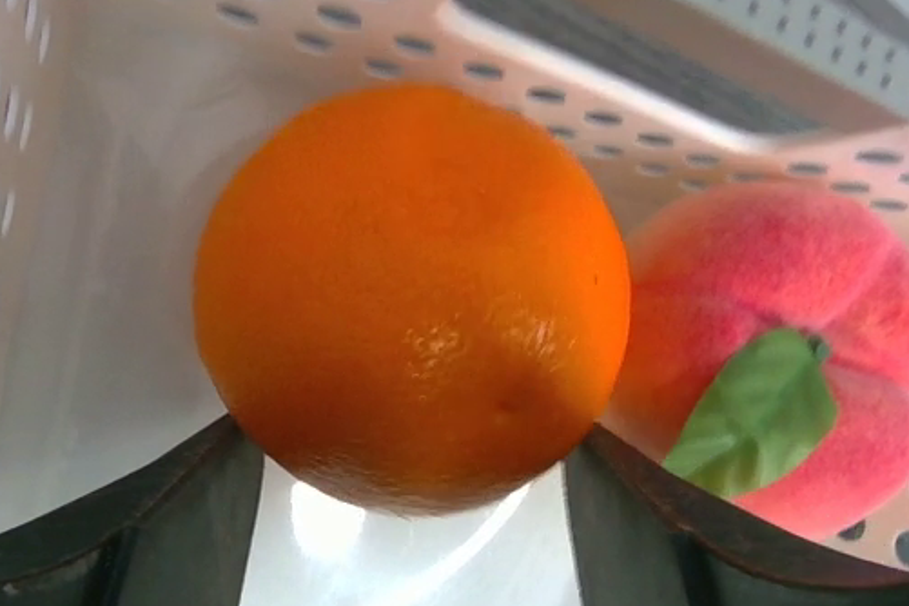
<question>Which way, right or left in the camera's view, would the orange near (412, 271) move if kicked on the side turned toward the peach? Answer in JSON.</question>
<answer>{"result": "left"}</answer>
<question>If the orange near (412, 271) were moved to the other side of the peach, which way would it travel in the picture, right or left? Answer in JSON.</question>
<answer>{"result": "right"}</answer>
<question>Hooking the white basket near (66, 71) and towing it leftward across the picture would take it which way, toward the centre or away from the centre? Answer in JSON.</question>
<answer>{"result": "away from the centre"}</answer>
